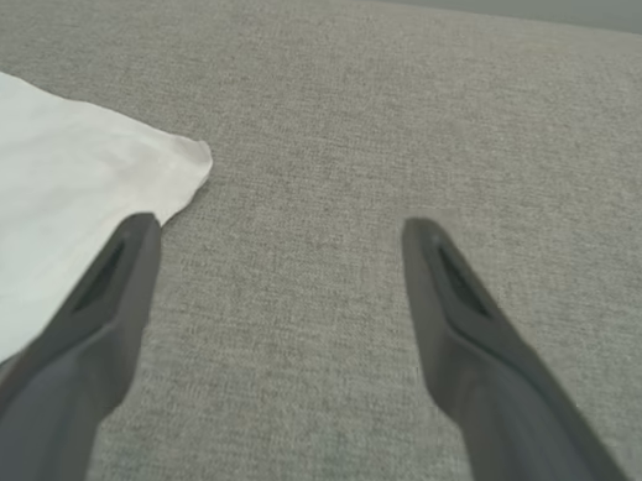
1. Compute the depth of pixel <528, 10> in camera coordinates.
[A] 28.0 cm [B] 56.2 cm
[B]
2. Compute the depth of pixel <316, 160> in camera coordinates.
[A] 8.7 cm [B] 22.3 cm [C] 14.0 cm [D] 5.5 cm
[B]
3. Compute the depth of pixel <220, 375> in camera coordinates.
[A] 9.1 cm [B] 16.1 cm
[B]
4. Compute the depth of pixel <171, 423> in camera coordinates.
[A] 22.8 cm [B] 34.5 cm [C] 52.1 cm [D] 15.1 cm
[D]
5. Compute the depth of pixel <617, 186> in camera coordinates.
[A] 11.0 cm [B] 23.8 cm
[B]
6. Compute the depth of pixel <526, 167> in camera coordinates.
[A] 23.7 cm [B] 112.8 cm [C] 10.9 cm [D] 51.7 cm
[A]
